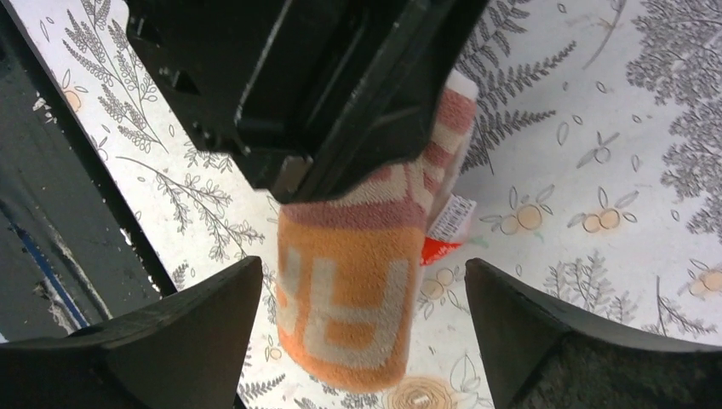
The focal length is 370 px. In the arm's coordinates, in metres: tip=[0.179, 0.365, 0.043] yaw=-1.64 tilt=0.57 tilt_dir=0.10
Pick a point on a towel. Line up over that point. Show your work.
Towel: at (349, 238)
Going straight down, the gripper lands at: (362, 251)
Error right in the picture ~ -0.003 m
Error up in the picture ~ 0.012 m
Picture right, in the arm's axes = (cos(yaw), sin(yaw)) = (cos(-1.64), sin(-1.64)) = (-0.069, -0.998)
Picture up, in the arm's axes = (-sin(yaw), cos(yaw)) = (0.998, -0.069)
Move = error right * picture right + error up * picture up = -0.003 * (-0.069, -0.998) + 0.012 * (0.998, -0.069) = (0.012, 0.002) m
Target = tip + move = (0.179, 0.365) + (0.012, 0.002) = (0.191, 0.367) m
Distance to move = sqrt(0.012**2 + 0.002**2) = 0.012 m
Already lined up (within 0.02 m)? 0.012 < 0.02, so yes
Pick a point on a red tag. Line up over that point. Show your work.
Red tag: at (434, 250)
Going straight down, the gripper lands at: (362, 251)
Error right in the picture ~ 0.031 m
Error up in the picture ~ -0.007 m
Picture right, in the arm's axes = (cos(yaw), sin(yaw)) = (cos(-1.64), sin(-1.64)) = (-0.069, -0.998)
Picture up, in the arm's axes = (-sin(yaw), cos(yaw)) = (0.998, -0.069)
Move = error right * picture right + error up * picture up = 0.031 * (-0.069, -0.998) + (-0.007) * (0.998, -0.069) = (-0.009, -0.030) m
Target = tip + move = (0.179, 0.365) + (-0.009, -0.030) = (0.170, 0.335) m
Distance to move = sqrt((-0.009)**2 + (-0.030)**2) = 0.031 m
Already lined up (within 0.02 m)? 0.031 >= 0.02, so no
